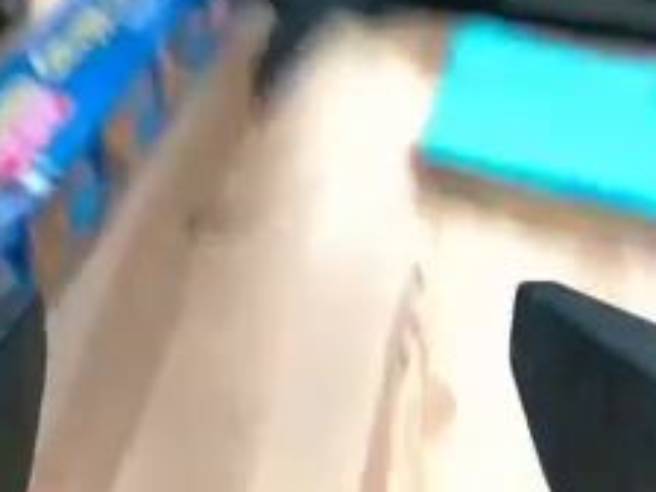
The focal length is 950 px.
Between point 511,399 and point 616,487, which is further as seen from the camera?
point 511,399

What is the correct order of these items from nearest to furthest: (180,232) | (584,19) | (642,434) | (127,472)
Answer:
(642,434)
(127,472)
(180,232)
(584,19)

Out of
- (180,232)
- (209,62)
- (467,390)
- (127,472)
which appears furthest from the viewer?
(209,62)

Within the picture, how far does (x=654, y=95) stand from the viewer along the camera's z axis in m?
0.521

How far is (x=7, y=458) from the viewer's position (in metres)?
0.089

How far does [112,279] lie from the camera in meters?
0.387

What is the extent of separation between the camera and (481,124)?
1.585 feet

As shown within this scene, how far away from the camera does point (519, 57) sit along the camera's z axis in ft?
1.762

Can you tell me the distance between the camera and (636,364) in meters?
0.087

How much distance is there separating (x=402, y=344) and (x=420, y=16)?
274 millimetres

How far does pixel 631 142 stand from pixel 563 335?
16.28 inches

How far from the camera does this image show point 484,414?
0.366m

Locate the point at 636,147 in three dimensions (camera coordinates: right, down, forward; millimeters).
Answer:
(147, -49, 485)

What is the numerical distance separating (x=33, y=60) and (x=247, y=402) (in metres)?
0.175

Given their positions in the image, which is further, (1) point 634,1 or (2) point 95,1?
(1) point 634,1

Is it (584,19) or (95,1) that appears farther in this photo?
(584,19)

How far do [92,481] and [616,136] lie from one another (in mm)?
308

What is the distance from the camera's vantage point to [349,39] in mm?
559

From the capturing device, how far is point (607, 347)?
0.299 feet

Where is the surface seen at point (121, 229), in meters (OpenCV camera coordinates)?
(-0.091, -0.007, 0.411)

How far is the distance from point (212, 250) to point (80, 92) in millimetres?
88

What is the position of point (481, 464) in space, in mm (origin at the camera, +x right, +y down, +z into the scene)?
(52, 75, 350)

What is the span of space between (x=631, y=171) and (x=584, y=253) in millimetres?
54
